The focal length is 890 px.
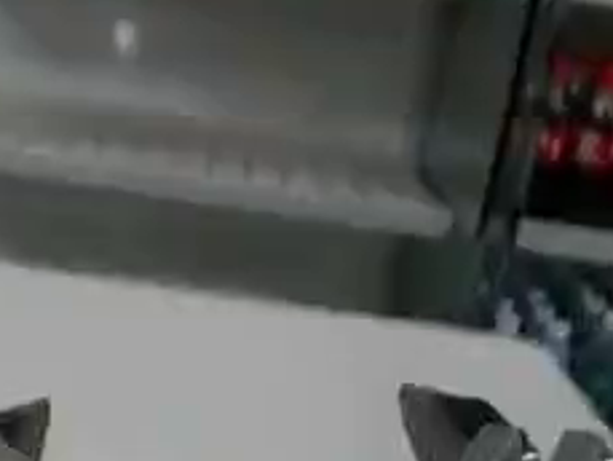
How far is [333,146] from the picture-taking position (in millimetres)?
1625

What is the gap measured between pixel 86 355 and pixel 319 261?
1.135 metres

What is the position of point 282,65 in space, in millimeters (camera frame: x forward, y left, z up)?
(1611, 49, 297)

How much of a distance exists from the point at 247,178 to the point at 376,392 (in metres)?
0.793

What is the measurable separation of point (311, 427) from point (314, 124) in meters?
1.159

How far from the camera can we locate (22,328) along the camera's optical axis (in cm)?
58.1

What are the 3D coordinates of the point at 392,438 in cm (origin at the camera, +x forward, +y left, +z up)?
(53.7, -4.9, -12.3)

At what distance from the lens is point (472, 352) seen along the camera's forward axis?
0.682 metres

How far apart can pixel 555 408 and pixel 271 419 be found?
0.205 metres

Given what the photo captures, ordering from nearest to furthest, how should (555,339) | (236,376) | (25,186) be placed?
(236,376) < (555,339) < (25,186)

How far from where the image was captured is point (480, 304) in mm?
1262

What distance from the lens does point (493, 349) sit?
2.285ft

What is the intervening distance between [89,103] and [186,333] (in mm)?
1089

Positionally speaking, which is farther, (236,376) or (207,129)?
(207,129)

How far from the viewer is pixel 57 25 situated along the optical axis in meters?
1.575

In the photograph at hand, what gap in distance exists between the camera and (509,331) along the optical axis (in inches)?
55.93

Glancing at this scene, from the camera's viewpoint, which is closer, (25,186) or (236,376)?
(236,376)

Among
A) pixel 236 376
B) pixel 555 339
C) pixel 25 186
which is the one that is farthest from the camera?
pixel 25 186

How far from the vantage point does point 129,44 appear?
1590 millimetres

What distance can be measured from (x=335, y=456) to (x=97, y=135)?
3.343 feet

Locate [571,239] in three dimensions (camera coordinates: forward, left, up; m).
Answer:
(1.304, -0.370, -0.014)

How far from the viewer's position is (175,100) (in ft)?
5.329
